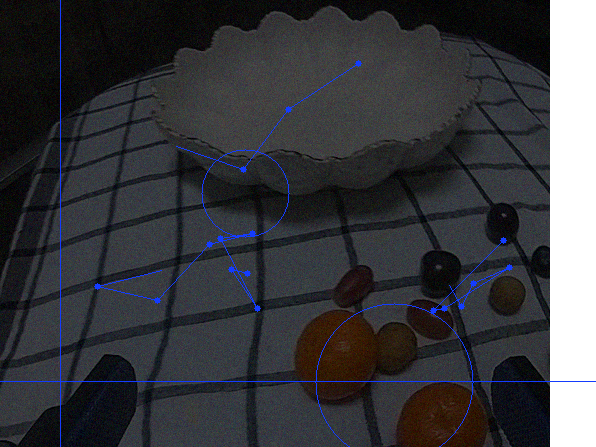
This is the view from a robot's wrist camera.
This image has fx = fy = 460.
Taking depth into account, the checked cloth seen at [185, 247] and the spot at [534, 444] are 28.1 cm apart.
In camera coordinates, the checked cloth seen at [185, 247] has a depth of 33.1 cm.
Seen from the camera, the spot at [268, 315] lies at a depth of 28.0 cm.
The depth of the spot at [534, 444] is 8.0 cm.
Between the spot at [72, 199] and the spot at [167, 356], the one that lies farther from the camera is the spot at [72, 199].
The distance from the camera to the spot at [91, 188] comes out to 39.5 cm.
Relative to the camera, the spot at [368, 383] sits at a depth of 23.6 cm.
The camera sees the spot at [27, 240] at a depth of 35.0 cm.
